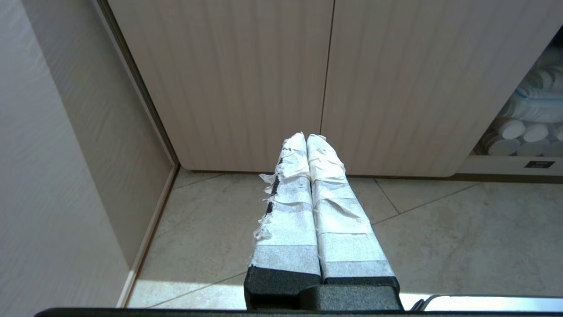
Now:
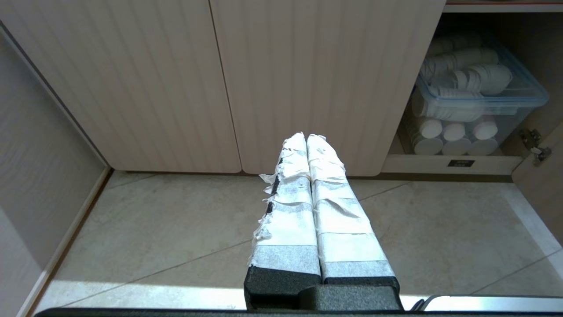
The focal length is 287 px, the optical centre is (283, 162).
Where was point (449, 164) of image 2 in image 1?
[527, 165]
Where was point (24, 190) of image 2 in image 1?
[118, 189]
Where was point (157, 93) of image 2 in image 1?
[252, 92]
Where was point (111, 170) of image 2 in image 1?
[178, 169]
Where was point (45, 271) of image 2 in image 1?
[132, 270]
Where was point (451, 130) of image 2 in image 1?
[533, 130]
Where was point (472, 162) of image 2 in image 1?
[552, 163]
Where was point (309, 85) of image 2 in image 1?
[410, 85]
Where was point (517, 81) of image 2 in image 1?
out of view
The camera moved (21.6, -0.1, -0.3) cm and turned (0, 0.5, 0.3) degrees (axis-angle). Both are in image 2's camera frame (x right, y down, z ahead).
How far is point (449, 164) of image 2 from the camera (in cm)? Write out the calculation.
In image 1: (527, 165)
Lens distortion: small
With the camera's turn undone = (527, 165) rotated by (0, -0.5, -0.3) degrees = (523, 164)
Disparity in x = 523 − 449 = 74 px
Pixels from centre = 523 − 283 = 240 px
Depth = (focal length × move right − pixels from centre × move ahead) ÷ disparity = (287 × 21.6 − 240 × (-0.3)) ÷ 74 = (6199.2 − (-72)) ÷ 74 = 6271.2 ÷ 74 = 84.7 cm
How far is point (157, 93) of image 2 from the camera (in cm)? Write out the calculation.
In image 1: (252, 92)
Lens distortion: small
With the camera's turn undone = (252, 92) rotated by (0, -0.5, -0.3) degrees = (249, 92)
Disparity in x = 249 − 157 = 92 px
Pixels from centre = 249 − 283 = -34 px
Depth = (focal length × move right − pixels from centre × move ahead) ÷ disparity = (287 × 21.6 − (-34) × (-0.3)) ÷ 92 = (6199.2 − 10.2) ÷ 92 = 6189 ÷ 92 = 67.3 cm
